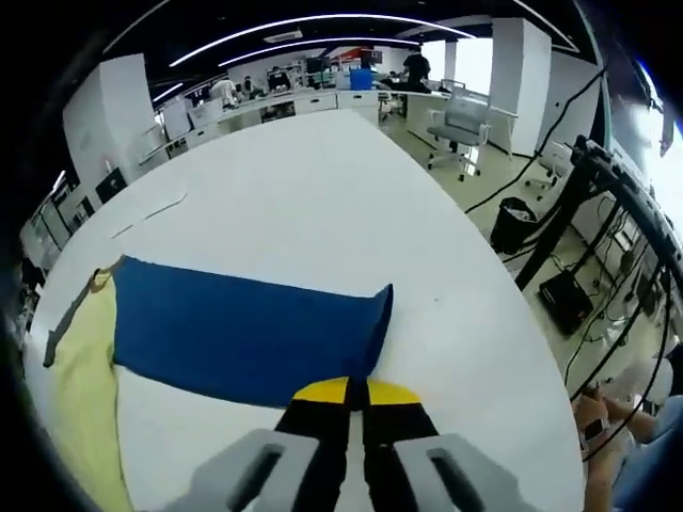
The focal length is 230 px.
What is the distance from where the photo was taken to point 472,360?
13.7cm

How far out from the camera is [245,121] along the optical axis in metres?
2.396

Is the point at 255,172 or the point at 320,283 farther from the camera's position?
the point at 255,172

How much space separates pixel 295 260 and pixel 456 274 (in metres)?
0.147

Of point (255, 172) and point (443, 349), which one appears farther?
point (255, 172)

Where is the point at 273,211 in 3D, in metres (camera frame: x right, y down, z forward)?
(-0.101, -0.079, 0.271)

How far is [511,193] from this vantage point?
68.71 inches

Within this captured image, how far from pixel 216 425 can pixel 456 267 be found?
0.775ft

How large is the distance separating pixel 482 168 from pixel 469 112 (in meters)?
0.693

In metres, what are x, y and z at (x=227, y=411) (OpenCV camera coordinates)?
(-0.090, 0.100, 0.122)

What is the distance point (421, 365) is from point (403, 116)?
4821 mm

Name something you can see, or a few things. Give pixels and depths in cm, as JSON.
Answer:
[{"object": "blue fabric sleeve", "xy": [243, 330], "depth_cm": 15.1}]

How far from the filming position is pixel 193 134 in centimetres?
148.5

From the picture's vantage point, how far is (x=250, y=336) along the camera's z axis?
14.8 centimetres

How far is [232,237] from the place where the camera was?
25.1 centimetres

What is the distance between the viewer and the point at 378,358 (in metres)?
0.141

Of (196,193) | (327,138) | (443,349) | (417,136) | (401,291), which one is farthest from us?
(417,136)

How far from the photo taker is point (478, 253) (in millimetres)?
194
